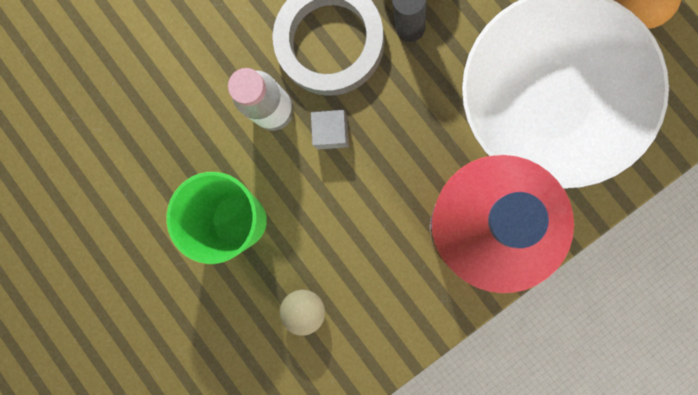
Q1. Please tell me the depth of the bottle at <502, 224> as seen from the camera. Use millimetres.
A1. 371

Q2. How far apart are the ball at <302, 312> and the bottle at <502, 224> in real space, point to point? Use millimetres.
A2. 318

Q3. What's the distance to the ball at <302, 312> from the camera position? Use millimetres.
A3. 649

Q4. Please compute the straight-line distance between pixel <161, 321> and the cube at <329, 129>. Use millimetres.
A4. 256

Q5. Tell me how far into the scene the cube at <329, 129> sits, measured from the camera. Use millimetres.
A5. 668

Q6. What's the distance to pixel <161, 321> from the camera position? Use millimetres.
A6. 706

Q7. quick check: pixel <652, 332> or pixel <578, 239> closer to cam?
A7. pixel <578, 239>

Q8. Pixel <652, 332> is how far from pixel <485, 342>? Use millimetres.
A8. 311

